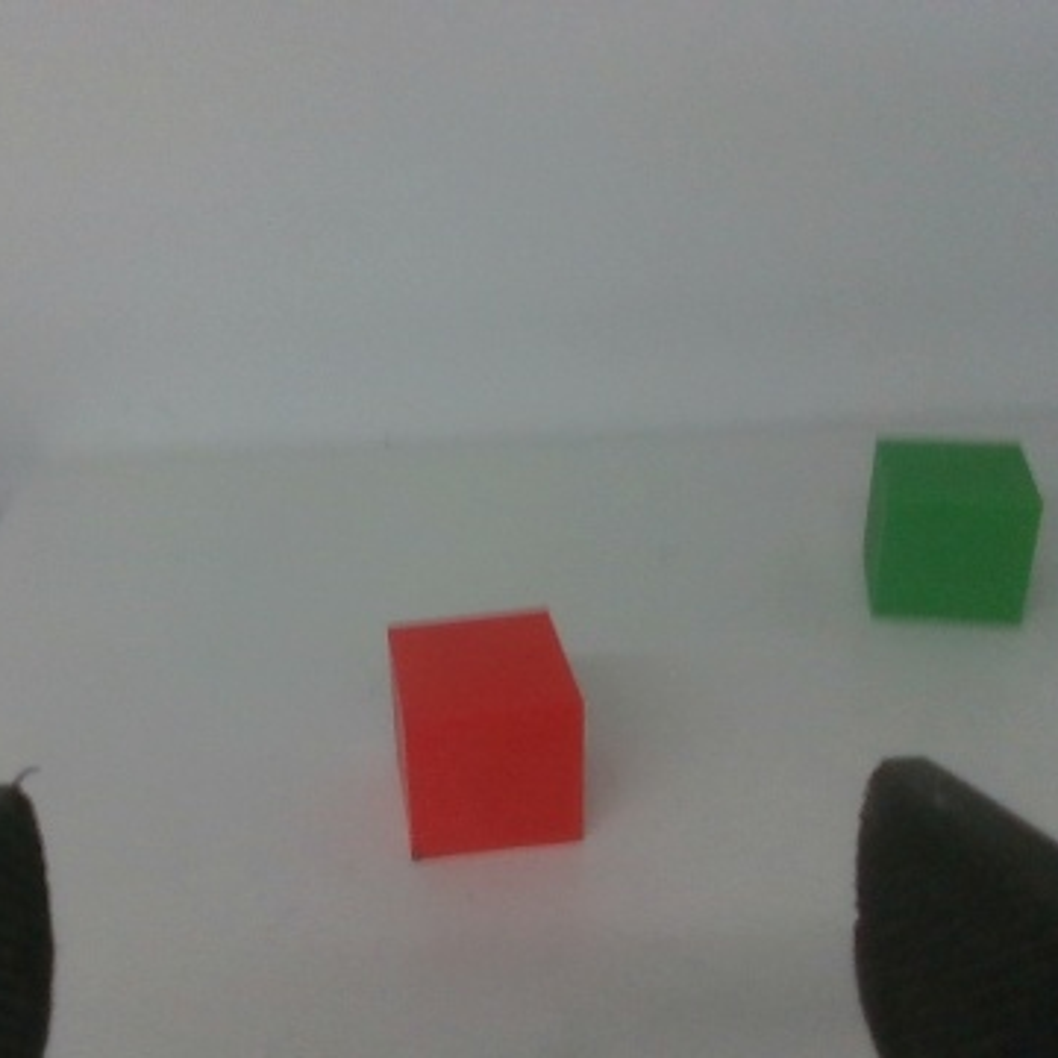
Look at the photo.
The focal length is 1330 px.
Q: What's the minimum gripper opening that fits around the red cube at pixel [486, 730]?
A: 53 mm
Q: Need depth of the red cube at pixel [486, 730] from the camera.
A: 364 mm
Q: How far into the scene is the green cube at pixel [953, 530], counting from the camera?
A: 459 mm
